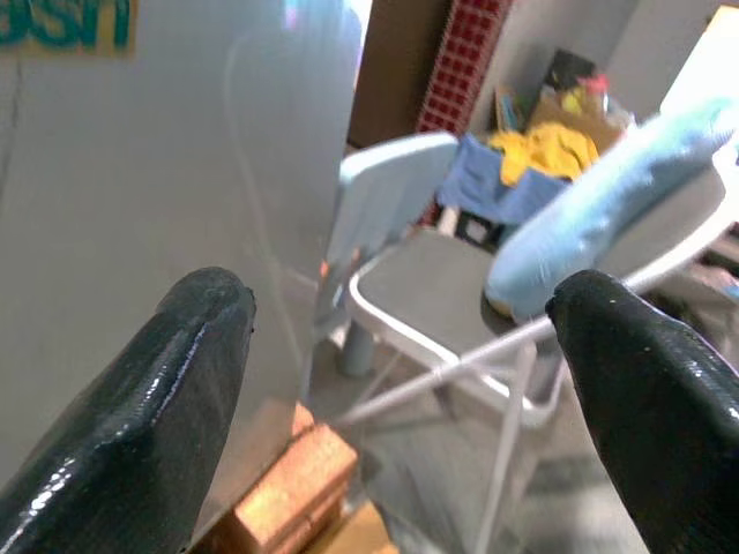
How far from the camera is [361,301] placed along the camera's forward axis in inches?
30.87

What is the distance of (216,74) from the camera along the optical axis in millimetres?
301

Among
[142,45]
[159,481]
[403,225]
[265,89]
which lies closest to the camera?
[159,481]

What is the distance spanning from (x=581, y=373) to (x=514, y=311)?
0.726 metres

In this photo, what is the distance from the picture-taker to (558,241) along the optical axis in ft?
2.324

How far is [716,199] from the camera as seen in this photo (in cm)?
53.4

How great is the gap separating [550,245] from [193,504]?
72.0 cm

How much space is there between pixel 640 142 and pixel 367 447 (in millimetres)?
777

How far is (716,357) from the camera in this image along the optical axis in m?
0.066

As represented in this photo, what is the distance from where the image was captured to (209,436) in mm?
76

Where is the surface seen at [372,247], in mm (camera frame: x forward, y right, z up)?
(873, 3, 49)

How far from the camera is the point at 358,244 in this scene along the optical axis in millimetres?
809

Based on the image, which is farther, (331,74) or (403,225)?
(403,225)

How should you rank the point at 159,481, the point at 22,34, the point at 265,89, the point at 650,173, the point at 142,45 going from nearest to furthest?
the point at 159,481
the point at 22,34
the point at 142,45
the point at 265,89
the point at 650,173

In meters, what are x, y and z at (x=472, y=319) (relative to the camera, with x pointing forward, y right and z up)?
(0.810, 0.176, -0.078)

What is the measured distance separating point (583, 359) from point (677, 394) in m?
0.024

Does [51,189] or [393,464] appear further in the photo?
[393,464]

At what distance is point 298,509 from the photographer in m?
0.696

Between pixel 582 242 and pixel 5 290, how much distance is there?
0.677 m

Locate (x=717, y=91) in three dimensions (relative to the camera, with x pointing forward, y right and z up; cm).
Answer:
(64.2, 47.8, 25.2)

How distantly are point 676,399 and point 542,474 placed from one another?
45.38 inches

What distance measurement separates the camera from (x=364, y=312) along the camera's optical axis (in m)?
0.777

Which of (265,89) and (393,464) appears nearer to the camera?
(265,89)
